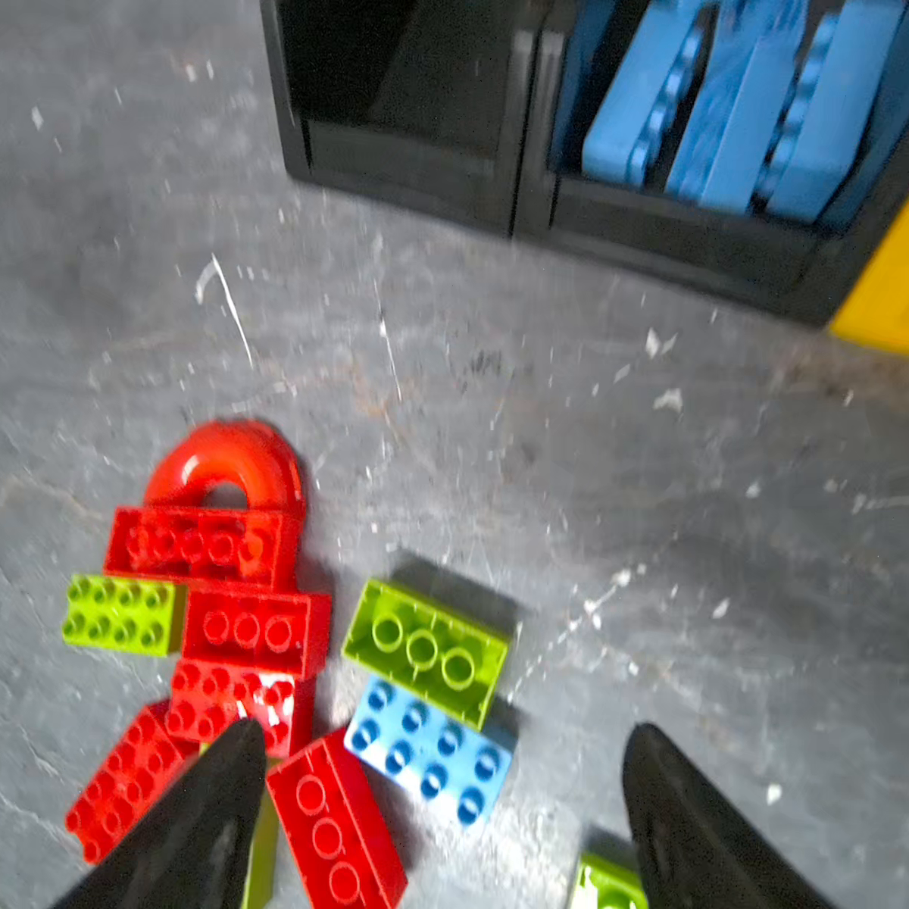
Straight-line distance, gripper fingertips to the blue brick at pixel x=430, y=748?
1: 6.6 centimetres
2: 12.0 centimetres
2
